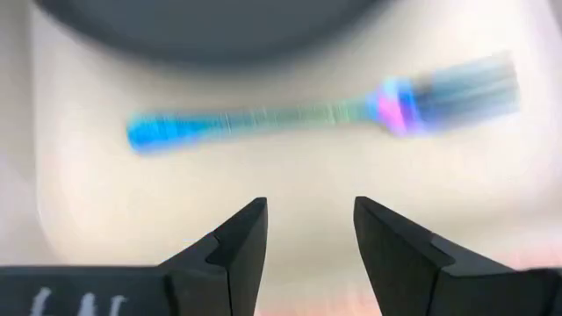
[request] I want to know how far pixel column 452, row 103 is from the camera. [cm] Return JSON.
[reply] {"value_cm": 16.1}
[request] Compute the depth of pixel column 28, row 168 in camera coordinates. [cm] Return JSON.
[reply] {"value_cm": 15.9}
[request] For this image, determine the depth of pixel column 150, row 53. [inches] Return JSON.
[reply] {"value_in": 6.2}
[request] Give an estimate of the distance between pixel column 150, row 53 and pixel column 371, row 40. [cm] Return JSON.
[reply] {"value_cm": 12.9}
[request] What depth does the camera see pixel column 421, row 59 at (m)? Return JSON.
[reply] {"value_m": 0.166}
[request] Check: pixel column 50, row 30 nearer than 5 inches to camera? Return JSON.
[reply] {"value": false}
